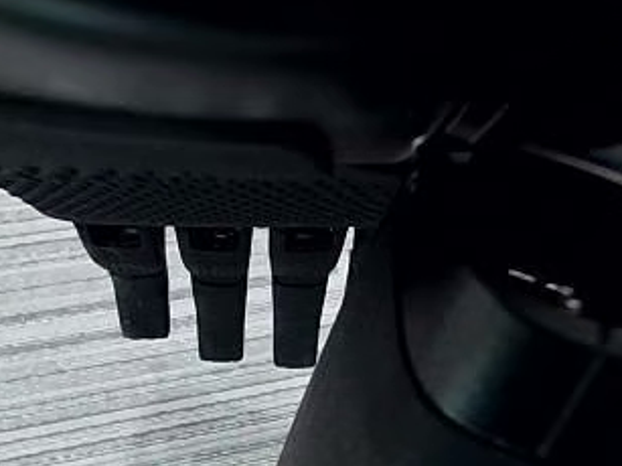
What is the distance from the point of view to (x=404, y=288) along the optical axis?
79mm

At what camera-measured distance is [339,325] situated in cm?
8.5

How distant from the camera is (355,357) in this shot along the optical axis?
0.084 metres

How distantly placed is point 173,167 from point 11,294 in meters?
0.591

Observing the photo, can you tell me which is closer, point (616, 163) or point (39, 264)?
point (616, 163)

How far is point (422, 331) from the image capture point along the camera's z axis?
0.080 metres

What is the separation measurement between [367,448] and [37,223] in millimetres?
611

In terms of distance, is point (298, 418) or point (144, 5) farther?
point (298, 418)

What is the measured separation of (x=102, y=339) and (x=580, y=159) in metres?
0.560

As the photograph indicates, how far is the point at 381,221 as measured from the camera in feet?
0.263

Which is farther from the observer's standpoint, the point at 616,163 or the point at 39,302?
the point at 39,302

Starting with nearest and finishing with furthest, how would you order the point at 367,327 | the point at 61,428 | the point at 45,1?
the point at 45,1
the point at 367,327
the point at 61,428

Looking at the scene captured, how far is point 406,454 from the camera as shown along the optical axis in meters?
0.085

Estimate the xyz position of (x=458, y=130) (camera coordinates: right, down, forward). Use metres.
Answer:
(0.017, -0.011, 0.076)

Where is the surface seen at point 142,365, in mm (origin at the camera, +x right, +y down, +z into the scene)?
(-164, 128, 580)

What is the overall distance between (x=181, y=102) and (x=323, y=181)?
19 mm

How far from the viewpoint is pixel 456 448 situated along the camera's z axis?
3.28 inches

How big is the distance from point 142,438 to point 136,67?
1.799 ft

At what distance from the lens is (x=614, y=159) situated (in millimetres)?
91

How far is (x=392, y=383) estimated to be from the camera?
0.083m

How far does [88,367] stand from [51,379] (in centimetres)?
3.5

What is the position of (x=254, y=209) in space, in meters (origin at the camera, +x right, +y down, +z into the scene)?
(-0.008, -0.003, 0.085)

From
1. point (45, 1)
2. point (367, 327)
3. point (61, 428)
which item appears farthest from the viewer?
point (61, 428)
